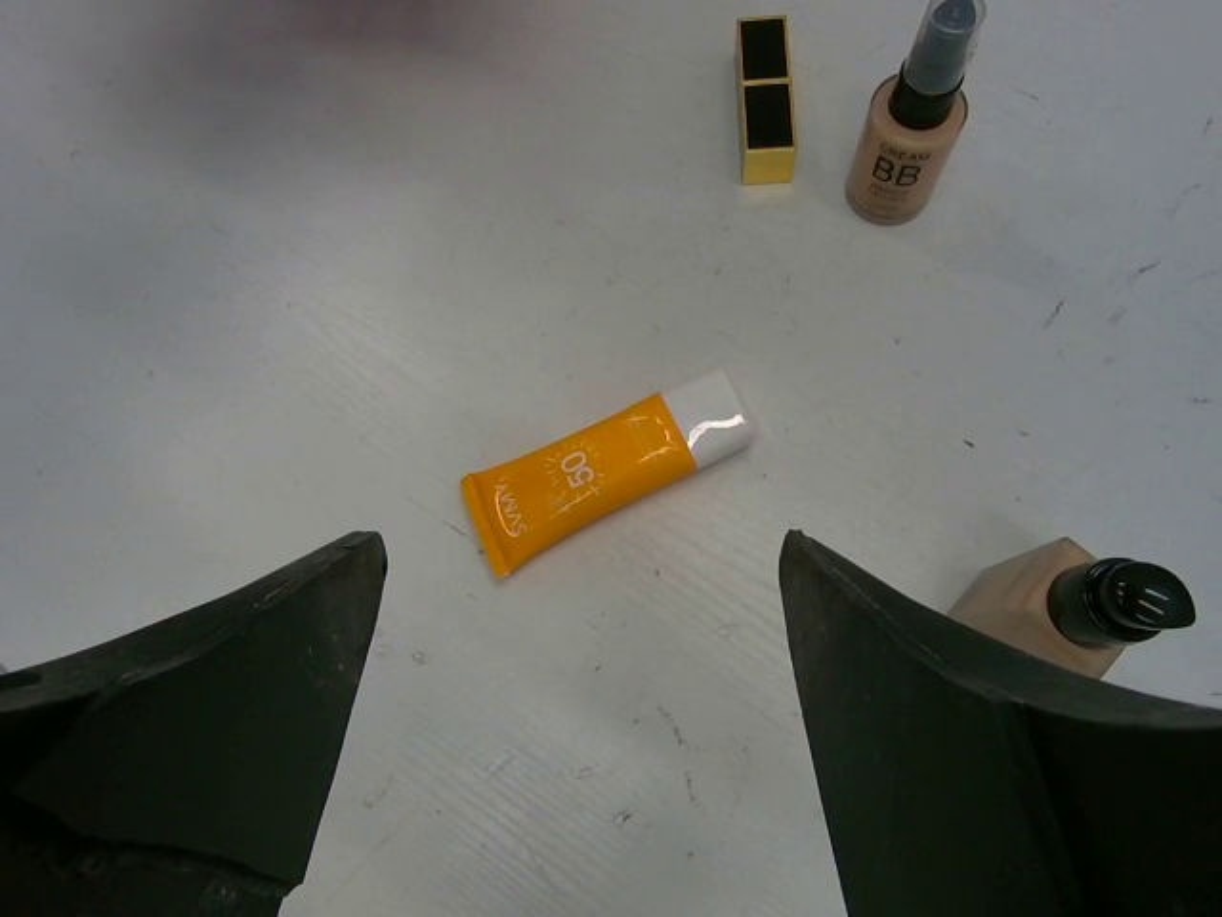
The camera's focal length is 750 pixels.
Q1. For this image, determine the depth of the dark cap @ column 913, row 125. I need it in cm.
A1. 27.9 centimeters

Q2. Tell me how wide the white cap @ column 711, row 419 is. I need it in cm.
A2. 2.6 centimeters

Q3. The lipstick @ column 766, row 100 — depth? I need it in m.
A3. 0.328 meters

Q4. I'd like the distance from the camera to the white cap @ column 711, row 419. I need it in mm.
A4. 292 millimeters

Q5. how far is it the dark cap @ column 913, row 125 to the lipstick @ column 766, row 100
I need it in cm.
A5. 7.5 centimeters

